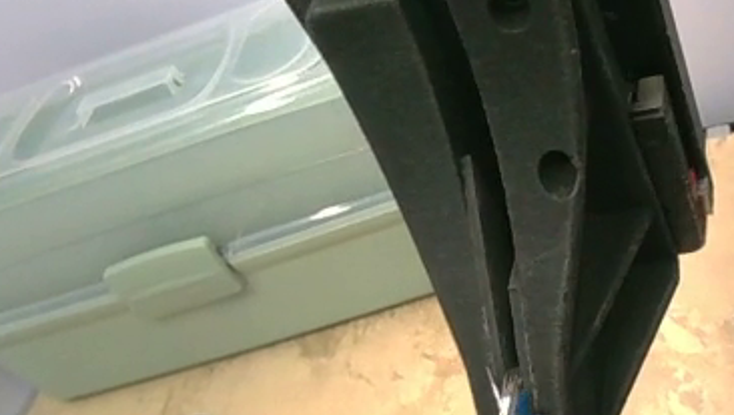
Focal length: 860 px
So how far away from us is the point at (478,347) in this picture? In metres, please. Depth: 0.181 m.
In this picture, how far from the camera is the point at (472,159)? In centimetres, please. Somewhere near 17.9 cm.
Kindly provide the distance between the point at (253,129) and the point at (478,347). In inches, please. About 18.5 in.
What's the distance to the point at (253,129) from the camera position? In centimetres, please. Roughly 63.4 cm from the viewpoint.
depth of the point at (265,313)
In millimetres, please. It's roughly 728 mm from the lens.
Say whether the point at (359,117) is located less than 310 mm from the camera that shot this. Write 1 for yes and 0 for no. 1
